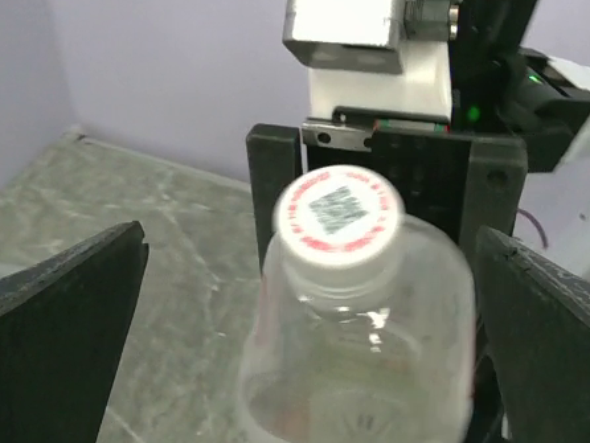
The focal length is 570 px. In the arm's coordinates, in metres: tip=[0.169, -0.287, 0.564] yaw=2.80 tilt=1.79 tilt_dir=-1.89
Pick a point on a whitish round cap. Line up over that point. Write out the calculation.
Whitish round cap: pixel (339, 213)
Spot straight below the gripper: (308, 238)
Error right in the picture ~ 0.006 m
Error up in the picture ~ -0.007 m (measured parallel to the ground, though from here the point appears above the landing spot)
Picture right, in the arm's axes = (cos(yaw), sin(yaw)) = (cos(2.80), sin(2.80)) = (-0.942, 0.335)
Picture up, in the arm's axes = (-sin(yaw), cos(yaw)) = (-0.335, -0.942)
Move = error right * picture right + error up * picture up = 0.006 * (-0.942, 0.335) + (-0.007) * (-0.335, -0.942) = (-0.003, 0.009) m
Goal = tip + move = (0.169, -0.287) + (-0.003, 0.009) = (0.166, -0.278) m
Distance to move = sqrt((-0.003)**2 + 0.009**2) = 0.009 m
Lined up before moving (within 0.02 m)? 0.009 < 0.02, so yes
